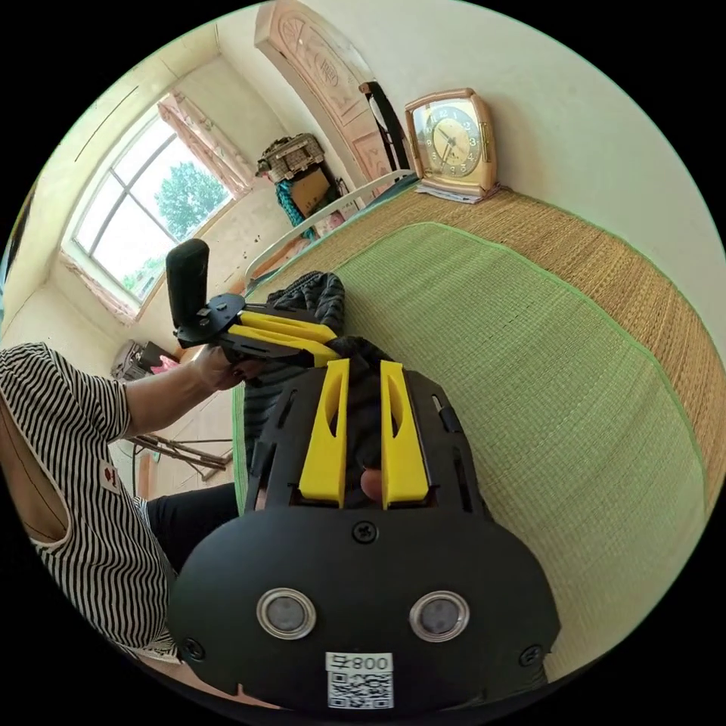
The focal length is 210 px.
Out of point 284,477 and point 245,432, closest to the camera is point 284,477.
From the lens, point 279,338 is about 16.7 centimetres away.
The z-distance from the camera to point 229,336 is 16.0 centimetres.
The distance between the lens and point 270,442 is 7.1 centimetres.
From the viewpoint of this photo, point 516,253 is 24.8 centimetres away.
The direct distance between point 245,432 and point 284,477 works out to 25.9 centimetres.
